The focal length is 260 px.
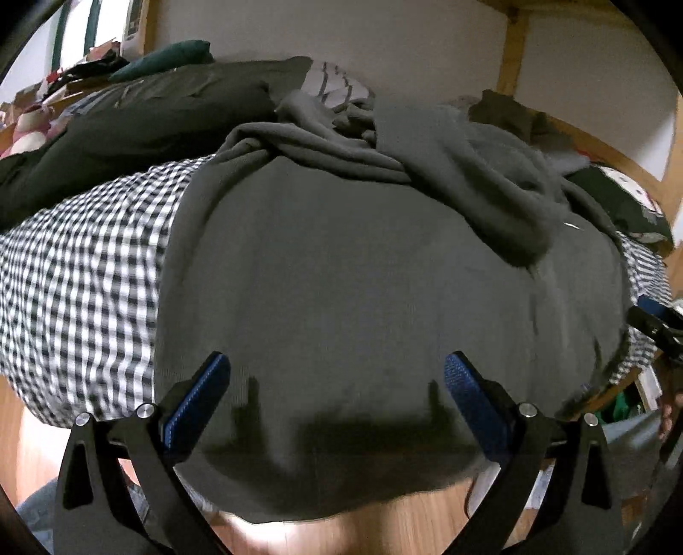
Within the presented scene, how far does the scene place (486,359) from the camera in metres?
0.136

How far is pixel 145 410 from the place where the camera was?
0.202 ft

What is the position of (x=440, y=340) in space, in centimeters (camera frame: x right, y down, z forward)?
(5.8, 3.1, 13.9)

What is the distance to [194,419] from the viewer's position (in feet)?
0.235

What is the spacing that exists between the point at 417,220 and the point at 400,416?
0.131 metres

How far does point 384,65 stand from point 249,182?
131.3cm

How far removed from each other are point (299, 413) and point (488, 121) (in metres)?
1.043

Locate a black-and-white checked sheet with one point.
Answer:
[86,278]

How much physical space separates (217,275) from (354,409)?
0.338 ft

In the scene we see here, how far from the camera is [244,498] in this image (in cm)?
8.9

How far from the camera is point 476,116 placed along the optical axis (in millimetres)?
780

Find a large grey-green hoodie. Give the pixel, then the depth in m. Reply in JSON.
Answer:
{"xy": [363, 278], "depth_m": 0.153}

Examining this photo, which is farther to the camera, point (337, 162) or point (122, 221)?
point (337, 162)

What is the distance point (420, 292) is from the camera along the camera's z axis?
0.153 m

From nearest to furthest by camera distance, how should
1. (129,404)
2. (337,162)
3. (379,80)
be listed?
(129,404) → (337,162) → (379,80)

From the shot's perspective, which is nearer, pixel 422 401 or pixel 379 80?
pixel 422 401

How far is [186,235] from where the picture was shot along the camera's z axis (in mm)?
142

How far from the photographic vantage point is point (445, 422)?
0.374 feet

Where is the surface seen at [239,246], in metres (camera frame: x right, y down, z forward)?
(-0.059, -0.023, 0.151)
